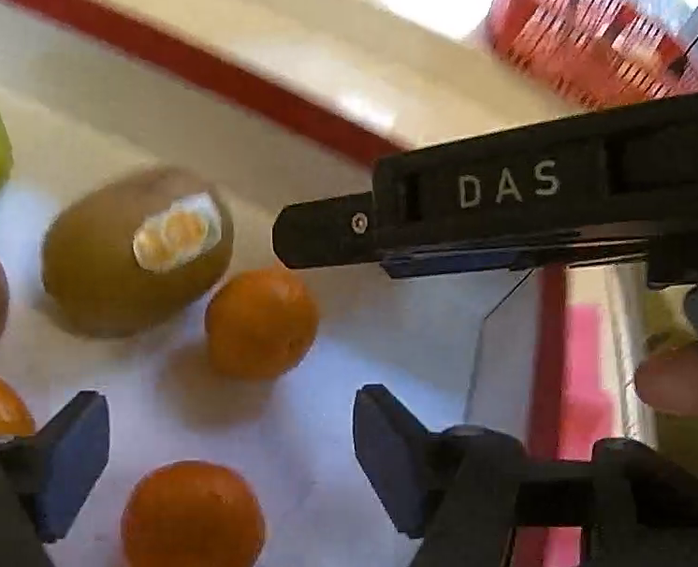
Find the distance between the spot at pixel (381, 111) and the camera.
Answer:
45.7 cm
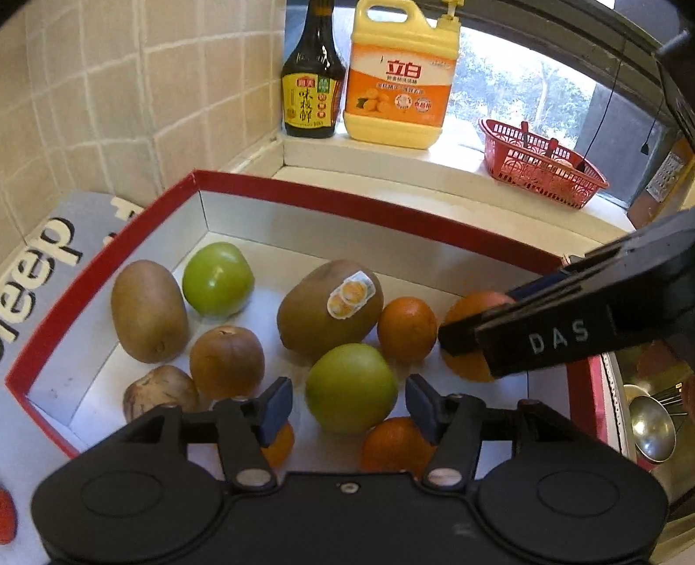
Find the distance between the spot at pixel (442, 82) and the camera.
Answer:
36.6 cm
